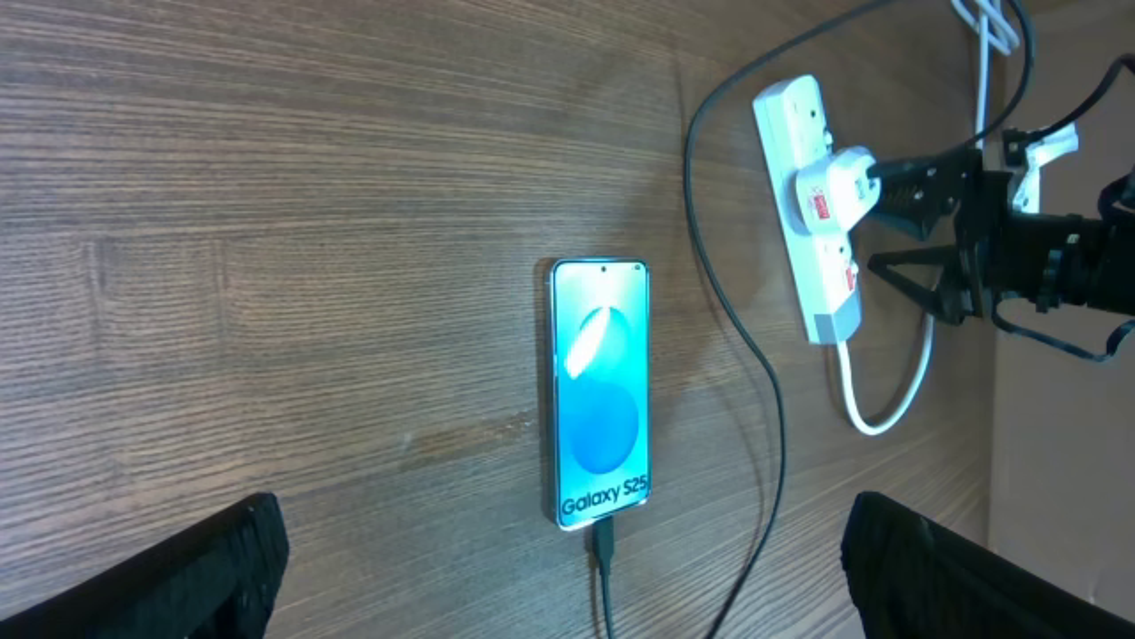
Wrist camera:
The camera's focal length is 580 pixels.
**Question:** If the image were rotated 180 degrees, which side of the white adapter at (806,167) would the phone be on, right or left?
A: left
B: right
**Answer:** B

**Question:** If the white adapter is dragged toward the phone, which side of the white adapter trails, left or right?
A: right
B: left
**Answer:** A

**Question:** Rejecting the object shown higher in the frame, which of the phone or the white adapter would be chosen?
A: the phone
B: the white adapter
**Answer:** A

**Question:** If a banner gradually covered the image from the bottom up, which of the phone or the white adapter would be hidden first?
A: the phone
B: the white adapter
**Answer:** A

